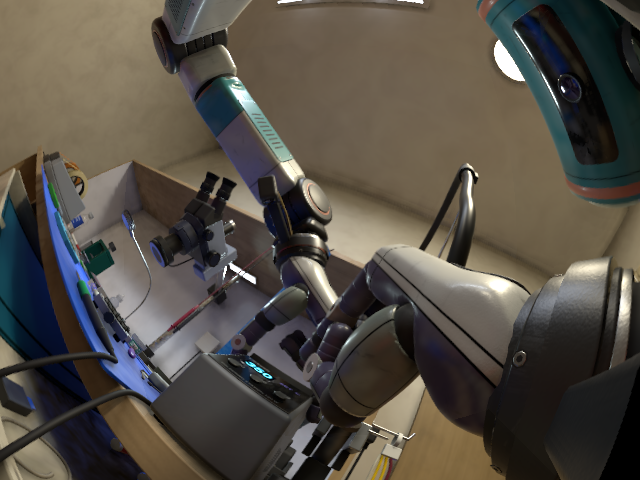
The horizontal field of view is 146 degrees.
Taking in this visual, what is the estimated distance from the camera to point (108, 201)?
1.111 m

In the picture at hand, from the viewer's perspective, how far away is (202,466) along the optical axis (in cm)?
9.3

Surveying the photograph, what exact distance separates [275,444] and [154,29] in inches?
18.10

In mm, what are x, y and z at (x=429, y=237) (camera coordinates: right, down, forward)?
(285, -7, 610)

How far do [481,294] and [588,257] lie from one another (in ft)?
7.207

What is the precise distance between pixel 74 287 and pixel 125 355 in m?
0.116

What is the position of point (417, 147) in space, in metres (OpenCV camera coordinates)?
(0.654, -0.620, 1.515)

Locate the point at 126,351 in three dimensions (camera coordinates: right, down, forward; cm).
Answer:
(-28.5, 16.4, 26.5)

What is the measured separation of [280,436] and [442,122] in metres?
1.704

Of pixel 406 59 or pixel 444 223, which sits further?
pixel 444 223

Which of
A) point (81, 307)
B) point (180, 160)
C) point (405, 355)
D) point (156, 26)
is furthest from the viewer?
point (180, 160)

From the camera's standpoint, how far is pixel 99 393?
0.296 ft

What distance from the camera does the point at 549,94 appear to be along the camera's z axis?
0.396 ft

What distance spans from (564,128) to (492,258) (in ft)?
5.311

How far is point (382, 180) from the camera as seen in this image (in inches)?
69.56

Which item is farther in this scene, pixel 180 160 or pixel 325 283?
pixel 180 160

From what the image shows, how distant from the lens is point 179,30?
6.69 inches

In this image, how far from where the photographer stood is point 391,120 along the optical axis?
151.3 centimetres

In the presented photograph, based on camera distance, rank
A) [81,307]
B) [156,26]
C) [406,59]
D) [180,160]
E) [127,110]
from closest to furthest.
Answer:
1. [81,307]
2. [156,26]
3. [406,59]
4. [127,110]
5. [180,160]

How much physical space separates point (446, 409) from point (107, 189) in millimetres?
1680

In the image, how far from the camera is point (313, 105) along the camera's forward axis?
173.5 cm

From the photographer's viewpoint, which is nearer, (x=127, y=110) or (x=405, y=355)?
(x=405, y=355)

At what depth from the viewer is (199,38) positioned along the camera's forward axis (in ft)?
0.743
